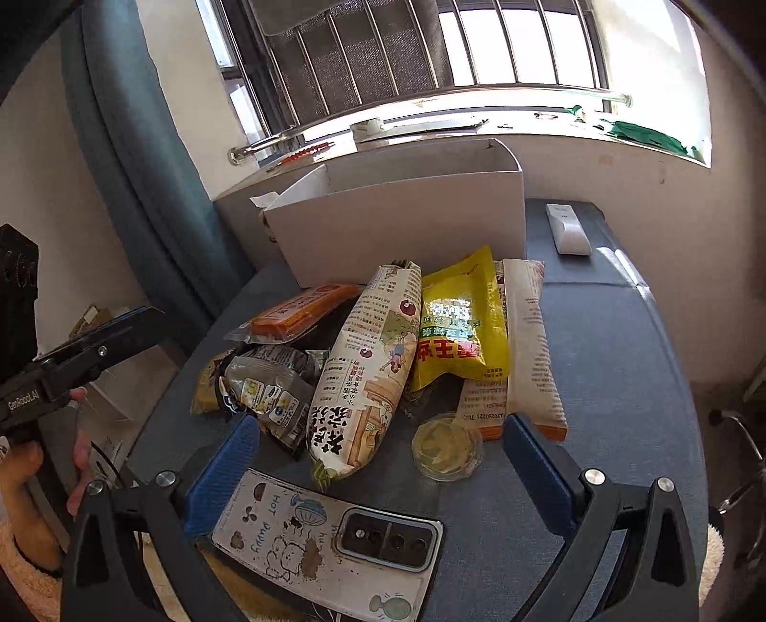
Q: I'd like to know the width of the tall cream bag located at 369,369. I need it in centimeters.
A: approx. 5.1 cm
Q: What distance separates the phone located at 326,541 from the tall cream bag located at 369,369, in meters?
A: approx. 0.116 m
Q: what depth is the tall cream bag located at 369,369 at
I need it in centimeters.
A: approx. 17.5 cm
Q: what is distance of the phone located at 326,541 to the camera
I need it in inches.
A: approx. 5.9 in
